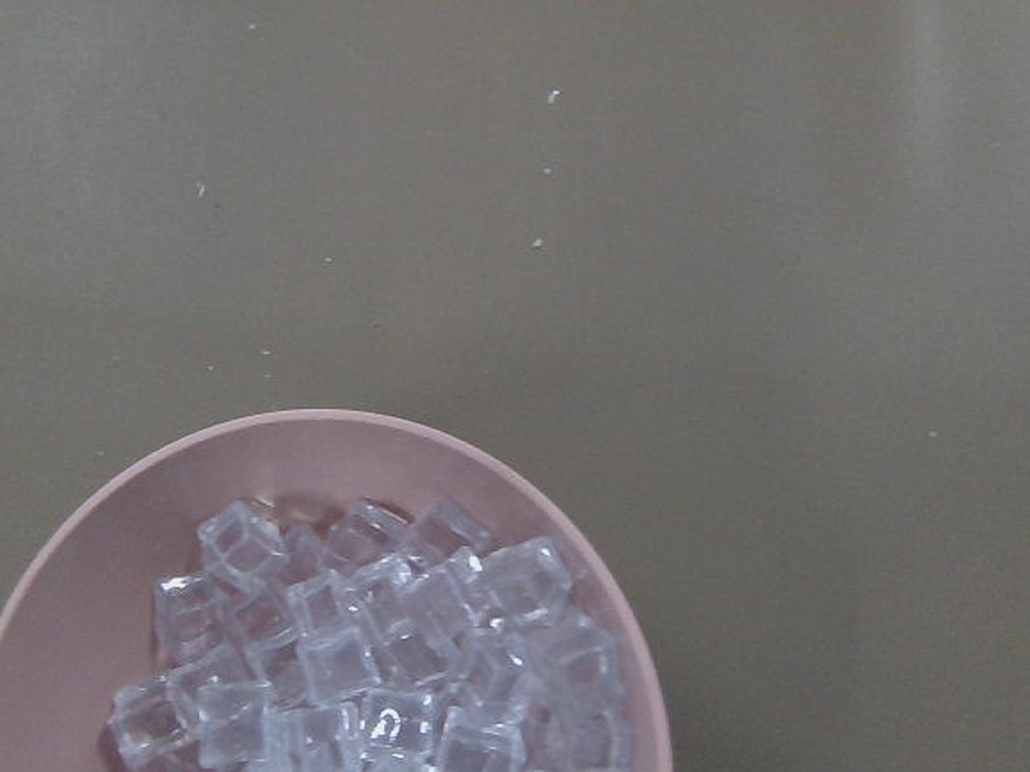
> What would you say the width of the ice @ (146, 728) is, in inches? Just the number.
0.9
